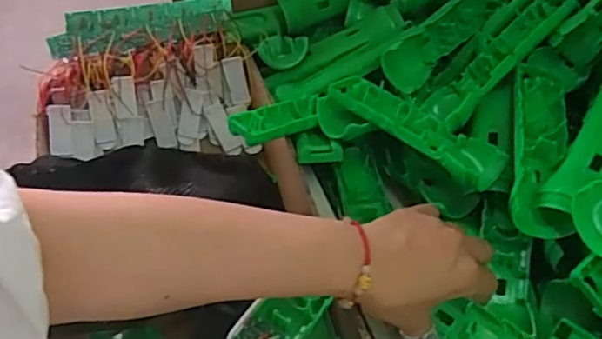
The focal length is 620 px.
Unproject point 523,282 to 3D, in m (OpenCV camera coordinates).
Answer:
(0.177, 0.090, 0.492)

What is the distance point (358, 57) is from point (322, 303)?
10.10 inches

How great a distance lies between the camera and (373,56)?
23.17 inches

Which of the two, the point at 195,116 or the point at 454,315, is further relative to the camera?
the point at 195,116

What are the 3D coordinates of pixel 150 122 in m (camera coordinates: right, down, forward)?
(-0.148, -0.047, 0.607)

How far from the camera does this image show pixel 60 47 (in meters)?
0.59

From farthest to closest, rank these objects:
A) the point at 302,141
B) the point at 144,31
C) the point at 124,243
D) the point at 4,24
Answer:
the point at 4,24
the point at 144,31
the point at 302,141
the point at 124,243

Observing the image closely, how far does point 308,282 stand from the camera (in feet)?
1.20

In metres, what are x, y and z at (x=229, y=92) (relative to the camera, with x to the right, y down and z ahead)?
(-0.074, -0.079, 0.634)

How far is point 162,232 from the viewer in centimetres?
33.9

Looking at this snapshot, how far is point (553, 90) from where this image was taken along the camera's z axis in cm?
50.7

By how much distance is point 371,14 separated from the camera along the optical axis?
638 millimetres

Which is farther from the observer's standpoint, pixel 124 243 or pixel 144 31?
pixel 144 31

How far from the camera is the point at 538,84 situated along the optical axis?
506mm

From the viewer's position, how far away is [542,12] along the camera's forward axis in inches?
21.28

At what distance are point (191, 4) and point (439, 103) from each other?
0.28m

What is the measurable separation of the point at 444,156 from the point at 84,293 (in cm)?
28.8

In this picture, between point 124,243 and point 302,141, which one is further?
point 302,141

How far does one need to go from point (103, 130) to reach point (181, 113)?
7.7cm

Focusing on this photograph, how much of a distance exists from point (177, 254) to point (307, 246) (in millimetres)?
75

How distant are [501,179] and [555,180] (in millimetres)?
56

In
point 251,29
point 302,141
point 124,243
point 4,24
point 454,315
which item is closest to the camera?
point 124,243

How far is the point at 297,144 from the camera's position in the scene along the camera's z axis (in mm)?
546
